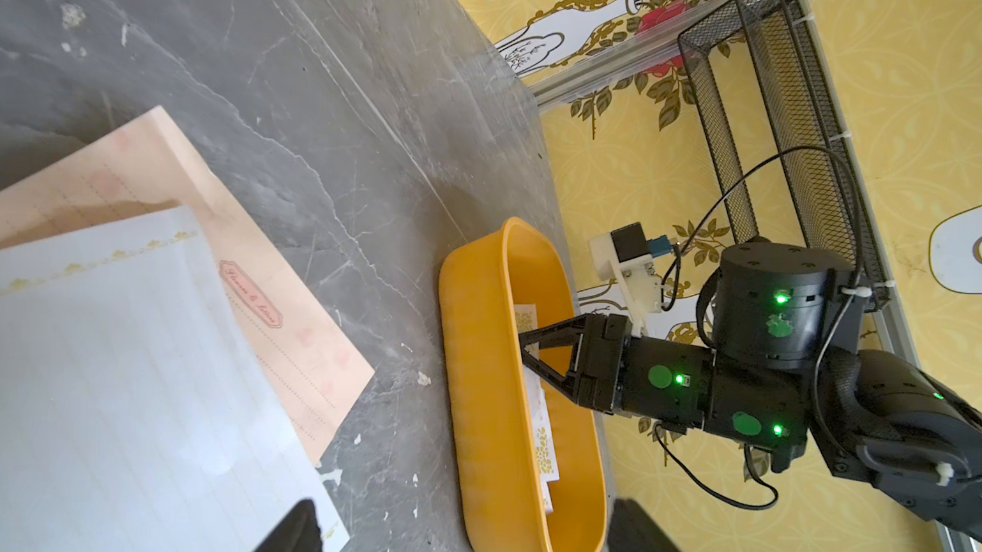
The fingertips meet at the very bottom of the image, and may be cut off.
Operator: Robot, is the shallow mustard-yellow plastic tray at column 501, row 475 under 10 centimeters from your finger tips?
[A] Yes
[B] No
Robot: B
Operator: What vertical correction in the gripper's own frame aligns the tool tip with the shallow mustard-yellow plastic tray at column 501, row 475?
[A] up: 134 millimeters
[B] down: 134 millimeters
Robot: B
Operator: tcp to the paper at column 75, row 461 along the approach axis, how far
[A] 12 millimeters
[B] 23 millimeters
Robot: B
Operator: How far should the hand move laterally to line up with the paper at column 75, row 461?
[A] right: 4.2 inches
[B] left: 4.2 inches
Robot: B
